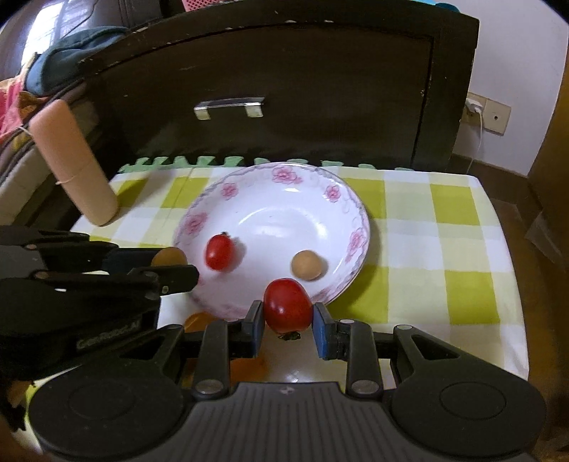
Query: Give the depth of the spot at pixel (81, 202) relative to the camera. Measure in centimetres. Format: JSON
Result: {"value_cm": 27.5}
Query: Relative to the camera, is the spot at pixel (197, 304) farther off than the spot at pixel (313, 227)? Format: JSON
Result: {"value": false}
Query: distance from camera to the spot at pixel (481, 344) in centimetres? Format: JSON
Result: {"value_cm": 17.3}
